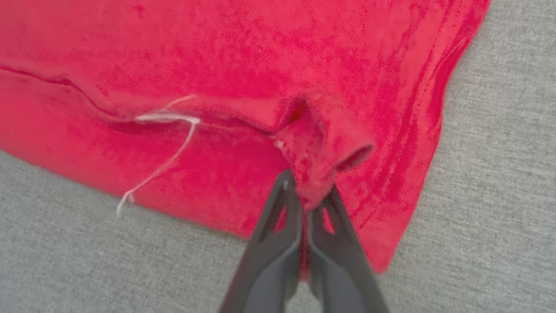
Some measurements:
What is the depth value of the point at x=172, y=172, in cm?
Approximately 17.5 centimetres.

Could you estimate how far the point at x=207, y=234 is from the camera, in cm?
Approximately 16.6 centimetres.

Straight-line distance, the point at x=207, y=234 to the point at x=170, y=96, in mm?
Approximately 68 millimetres.

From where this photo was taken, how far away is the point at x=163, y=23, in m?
Approximately 0.207 metres.

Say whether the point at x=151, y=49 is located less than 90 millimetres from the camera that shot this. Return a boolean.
False

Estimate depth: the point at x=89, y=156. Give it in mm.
Approximately 192 millimetres.

